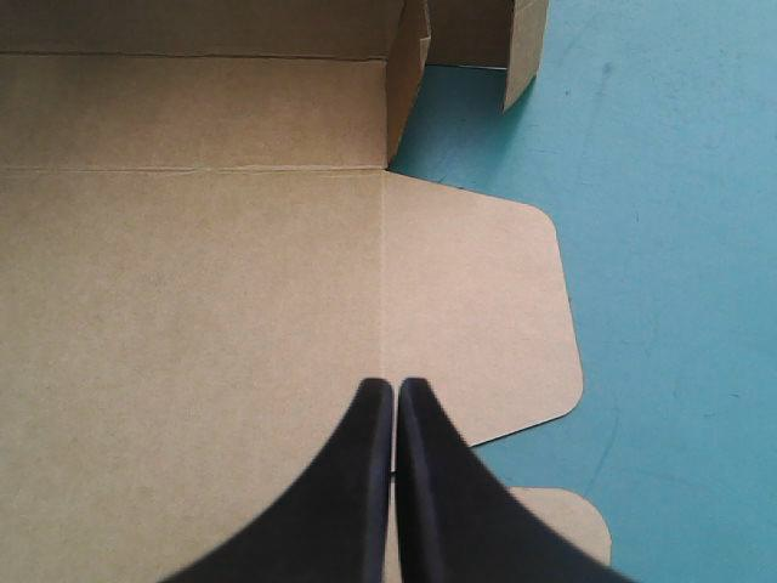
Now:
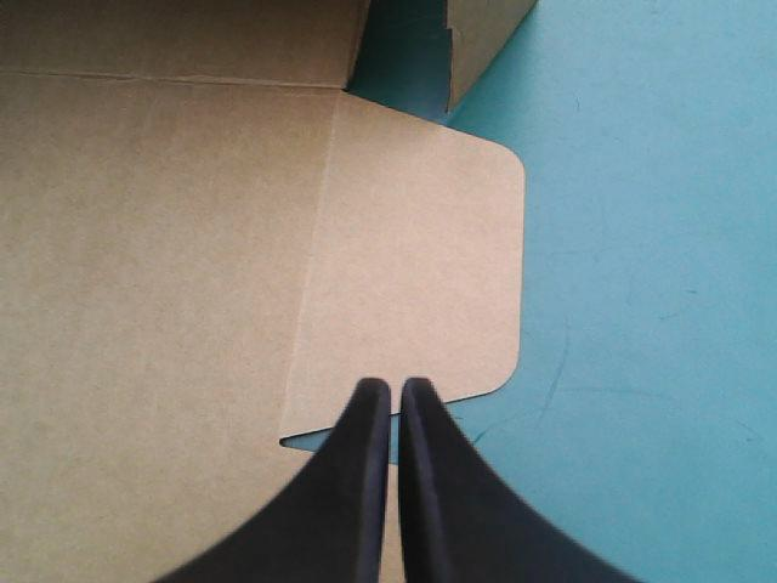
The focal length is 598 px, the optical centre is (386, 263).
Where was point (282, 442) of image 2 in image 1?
hidden
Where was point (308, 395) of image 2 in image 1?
hidden
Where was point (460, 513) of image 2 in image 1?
on the gripper
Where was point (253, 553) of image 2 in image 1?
on the gripper
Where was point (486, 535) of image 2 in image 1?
on the gripper
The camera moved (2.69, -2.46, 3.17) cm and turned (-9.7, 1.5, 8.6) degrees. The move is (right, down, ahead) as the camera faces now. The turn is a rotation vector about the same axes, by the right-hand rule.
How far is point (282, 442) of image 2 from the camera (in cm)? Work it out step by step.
In image 1: hidden, so can't triangulate
Depth by eye ≈ 25.4 cm
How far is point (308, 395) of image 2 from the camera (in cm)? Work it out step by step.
In image 1: hidden, so can't triangulate
Depth by eye ≈ 25.9 cm
